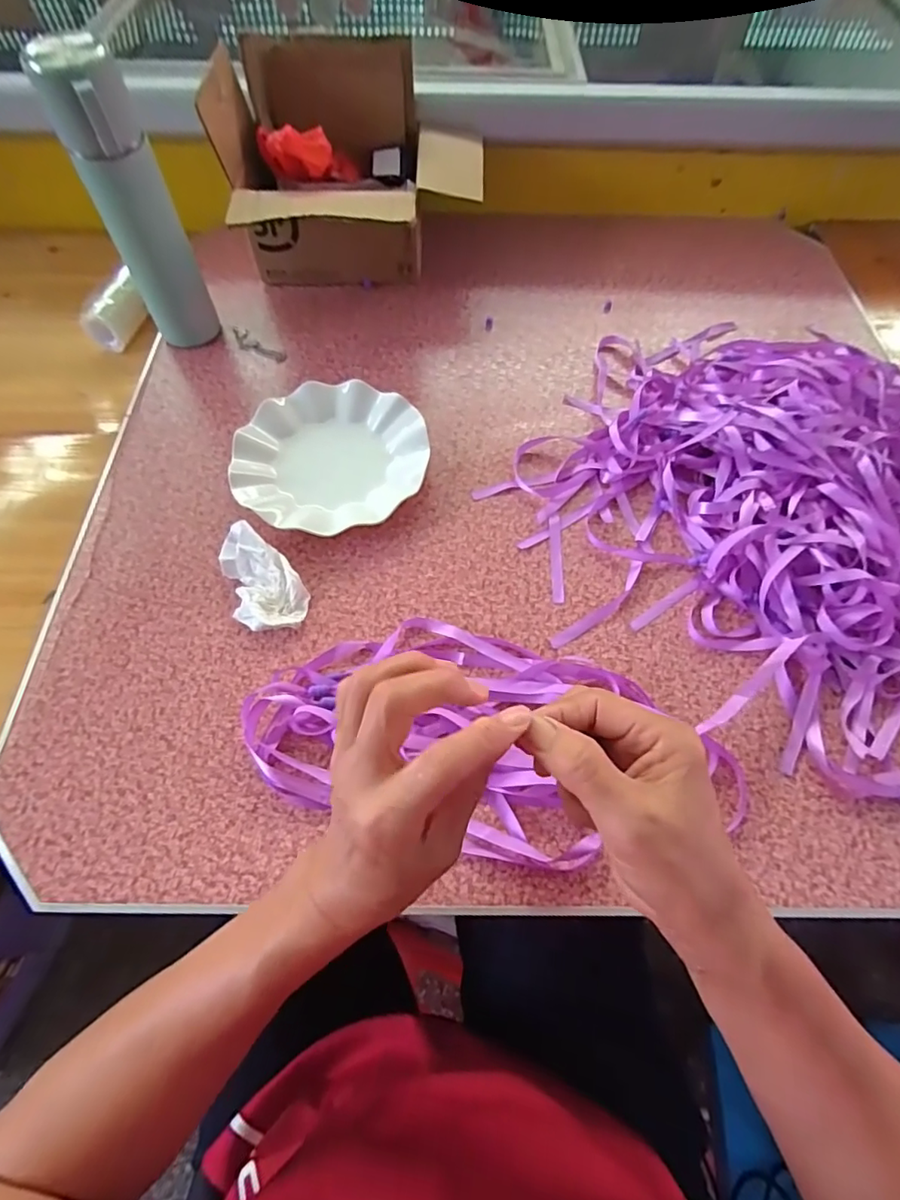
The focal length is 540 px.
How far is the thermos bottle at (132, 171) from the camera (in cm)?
51.5
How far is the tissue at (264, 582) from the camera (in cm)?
46.0
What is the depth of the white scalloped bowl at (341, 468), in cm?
52.4
